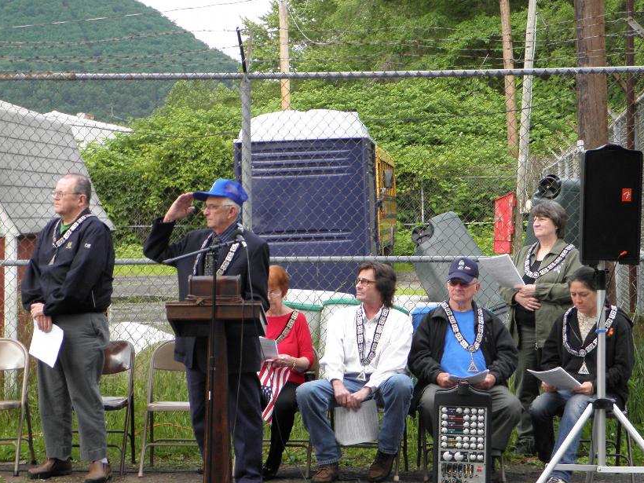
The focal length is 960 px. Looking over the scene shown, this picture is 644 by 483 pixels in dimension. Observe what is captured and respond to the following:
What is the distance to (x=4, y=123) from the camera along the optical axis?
334 inches

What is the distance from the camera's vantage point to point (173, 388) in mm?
7323

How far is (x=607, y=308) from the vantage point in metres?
5.94

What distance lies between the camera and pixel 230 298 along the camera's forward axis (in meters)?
5.15

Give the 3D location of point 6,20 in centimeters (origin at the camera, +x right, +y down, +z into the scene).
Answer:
(-2204, -1542, 6639)

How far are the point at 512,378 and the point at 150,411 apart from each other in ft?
8.95

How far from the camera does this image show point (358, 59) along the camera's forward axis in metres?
30.7

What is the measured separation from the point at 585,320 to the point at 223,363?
2371 millimetres

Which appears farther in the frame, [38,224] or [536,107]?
[536,107]

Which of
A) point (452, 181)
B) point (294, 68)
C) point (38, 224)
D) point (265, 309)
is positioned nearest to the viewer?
point (265, 309)

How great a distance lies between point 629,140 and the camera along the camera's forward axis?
10.1 meters

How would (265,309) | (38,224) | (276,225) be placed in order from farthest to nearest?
(276,225)
(38,224)
(265,309)

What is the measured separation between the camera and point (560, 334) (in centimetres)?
609

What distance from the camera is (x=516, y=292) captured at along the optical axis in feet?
21.2

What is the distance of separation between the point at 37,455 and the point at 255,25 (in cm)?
4244

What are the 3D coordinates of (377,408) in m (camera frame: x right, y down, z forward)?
(0.37, 1.10, 6.32)

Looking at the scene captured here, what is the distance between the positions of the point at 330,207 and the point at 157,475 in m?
6.19

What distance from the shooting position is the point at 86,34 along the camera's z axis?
55.7 m

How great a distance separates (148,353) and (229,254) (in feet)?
8.32

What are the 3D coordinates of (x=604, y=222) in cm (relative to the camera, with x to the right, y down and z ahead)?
(156, -10, 530)

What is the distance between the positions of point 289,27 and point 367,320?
39.1m

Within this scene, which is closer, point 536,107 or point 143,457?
point 143,457

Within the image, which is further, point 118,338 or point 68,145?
point 68,145
